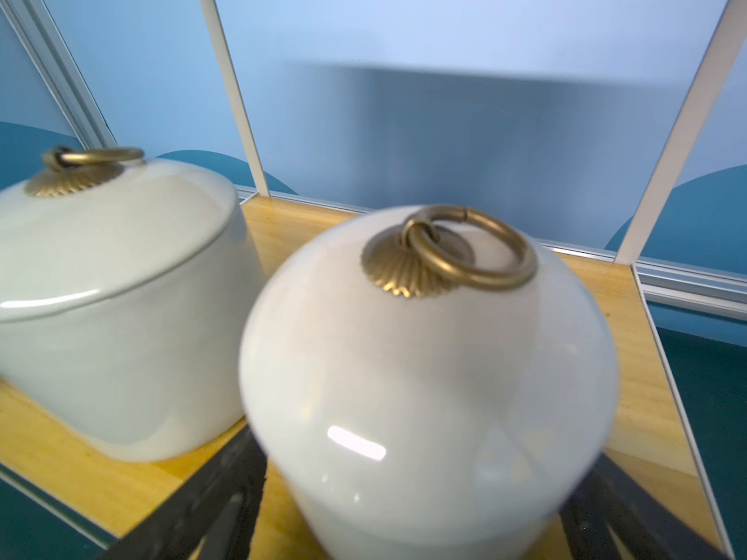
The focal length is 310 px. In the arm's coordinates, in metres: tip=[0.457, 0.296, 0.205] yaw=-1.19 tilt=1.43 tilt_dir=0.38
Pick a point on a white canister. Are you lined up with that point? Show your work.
White canister: pixel (108, 269)
Where the gripper would land if it went straight down: (403, 443)
Offset right in the picture ~ -0.079 m
Offset up in the picture ~ 0.019 m
Picture right, in the arm's axes = (cos(yaw), sin(yaw)) = (cos(-1.19), sin(-1.19)) = (0.372, -0.928)
Picture up, in the arm's axes = (-sin(yaw), cos(yaw)) = (0.928, 0.372)
Move = offset right * picture right + offset up * picture up = -0.079 * (0.372, -0.928) + 0.019 * (0.928, 0.372) = (-0.012, 0.080) m
New position = tip + move = (0.457, 0.296) + (-0.012, 0.080) = (0.445, 0.376) m
Length of the move = sqrt((-0.012)**2 + 0.080**2) = 0.081 m
Lined up (within 0.02 m)? 0.081 >= 0.02, so no
